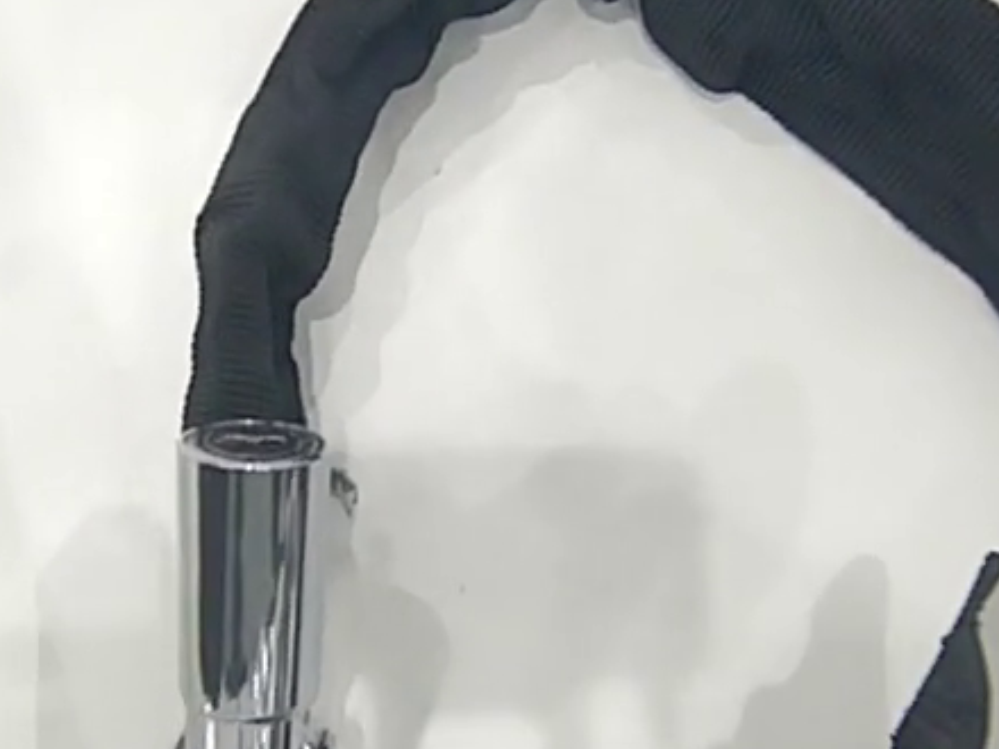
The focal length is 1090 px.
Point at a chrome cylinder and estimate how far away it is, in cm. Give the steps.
Location: (248, 475)
Edges: (182, 616), (316, 620)
Apparent size = √((316 − 182)² + (620 − 616)²) = 134 px
Actual size ≈ 1.6 cm
Depth = focal length × actual size / apparent size = 1090 × 1.6 / 134 = 13.0 cm
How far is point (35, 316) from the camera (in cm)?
18.2
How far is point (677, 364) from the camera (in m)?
0.17
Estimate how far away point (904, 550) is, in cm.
16.5
